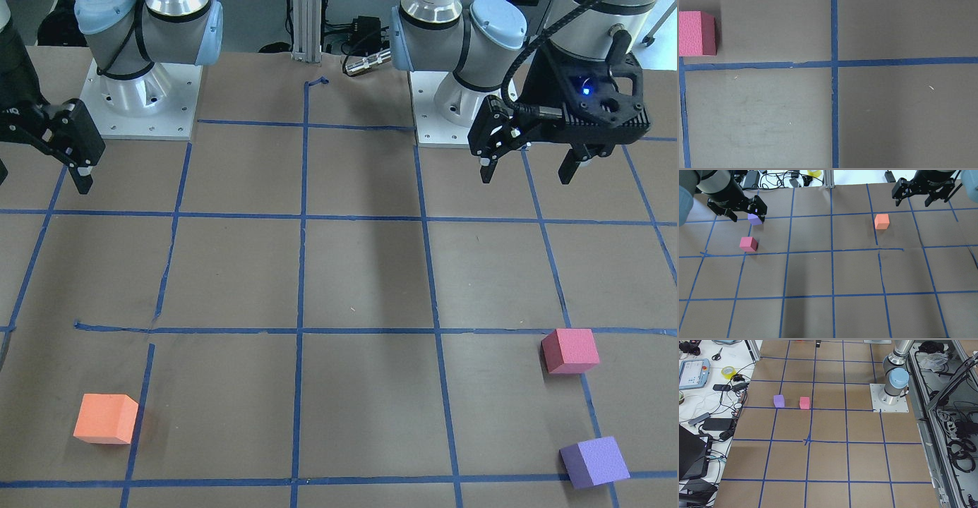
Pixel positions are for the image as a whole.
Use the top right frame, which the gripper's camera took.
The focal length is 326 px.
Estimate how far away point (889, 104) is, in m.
0.504
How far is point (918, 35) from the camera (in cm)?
48.8
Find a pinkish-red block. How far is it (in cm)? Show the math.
Pixel: (687, 33)
Edge pixels: (687, 11), (687, 56)
Apparent size = 56 - 11 = 45 px
True size ≈ 6.1 cm
Depth = focal length · true size / apparent size = 326 · 6.1 / 45 = 44.2 cm
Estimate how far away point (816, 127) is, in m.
0.514
